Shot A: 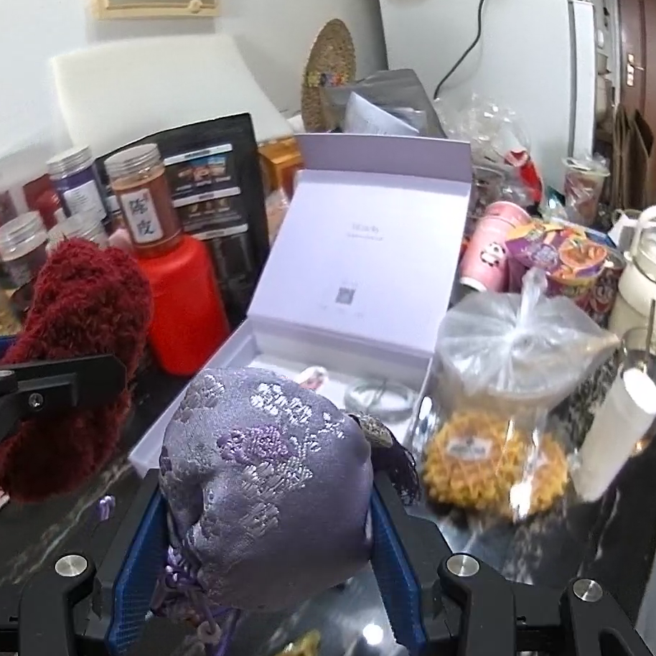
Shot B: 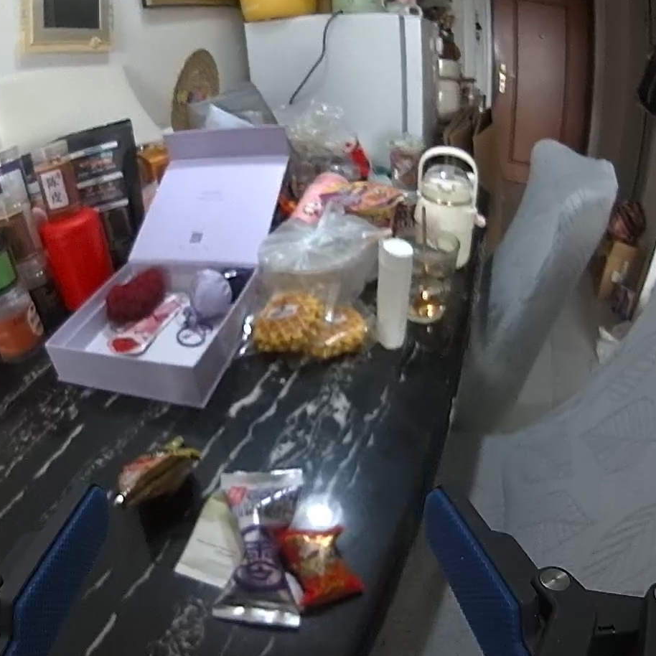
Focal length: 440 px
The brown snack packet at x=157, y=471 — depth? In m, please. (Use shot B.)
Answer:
0.348 m
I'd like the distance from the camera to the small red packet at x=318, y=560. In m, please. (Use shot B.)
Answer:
0.299 m
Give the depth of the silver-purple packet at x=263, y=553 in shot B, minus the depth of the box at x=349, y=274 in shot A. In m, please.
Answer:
-0.179 m
